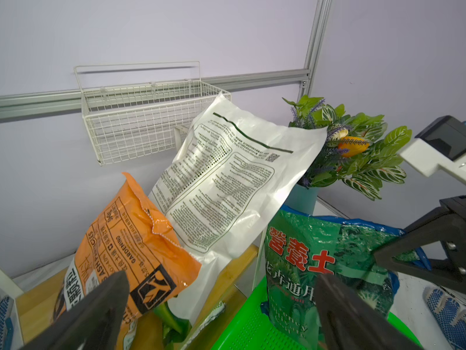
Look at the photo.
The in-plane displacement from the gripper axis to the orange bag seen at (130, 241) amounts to 0.089m left and 0.050m down.
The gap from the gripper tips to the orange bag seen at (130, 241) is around 0.128m.
